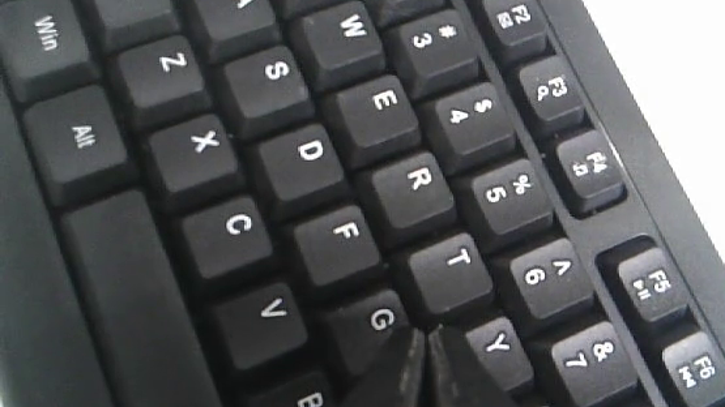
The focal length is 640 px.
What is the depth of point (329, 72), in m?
0.137
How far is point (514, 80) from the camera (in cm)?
14.1
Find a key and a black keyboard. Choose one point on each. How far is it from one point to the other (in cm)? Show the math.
Key: at (76, 142), depth: about 12.8 cm
Black keyboard: at (282, 153), depth: about 13.1 cm
Difference across the image: about 4.0 cm
Depth difference = 13.1 - 12.8 = 0.3 cm
Total distance = sqrt(difference across the image^2 + depth difference^2) = sqrt(4.0^2 + 0.3^2) = 4.0 cm
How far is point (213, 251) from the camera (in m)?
0.125
